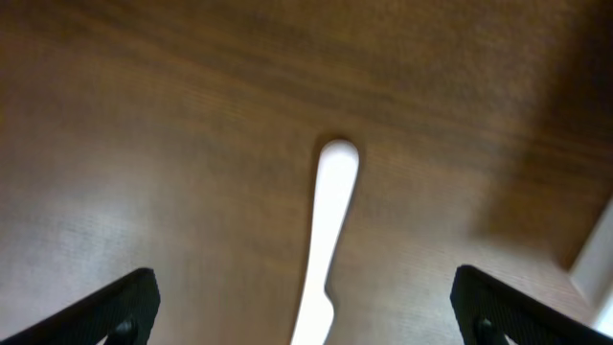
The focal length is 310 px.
how much farther the point at (15, 129) is than the point at (493, 332): 100 mm
the point at (518, 58) camera range: 163 mm
distance from camera to the point at (104, 183): 187 mm
measured depth of the point at (361, 131): 175 mm
the point at (28, 219) z distance from camera: 195 mm
spatial distance the point at (104, 183) to the point at (131, 317): 135 mm
